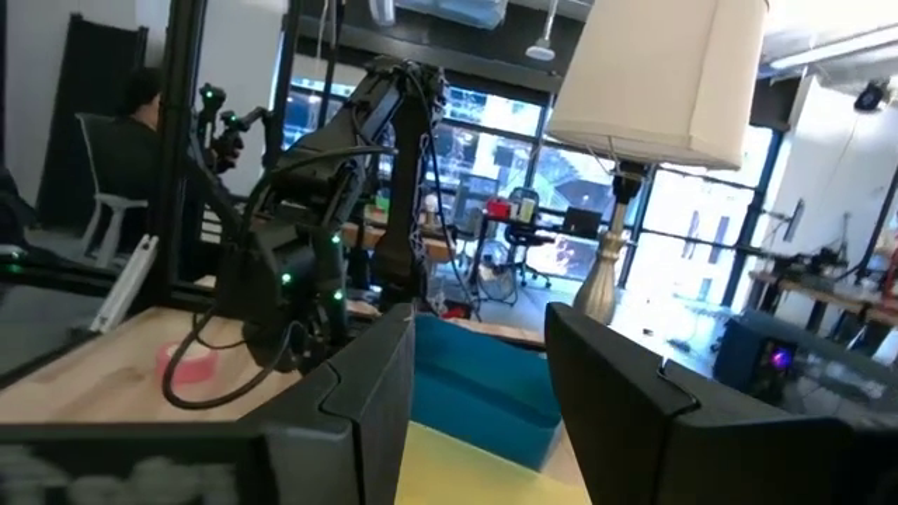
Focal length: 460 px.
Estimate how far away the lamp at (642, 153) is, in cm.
53.2
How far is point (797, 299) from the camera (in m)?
3.351
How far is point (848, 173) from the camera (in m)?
3.673
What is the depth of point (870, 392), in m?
2.740
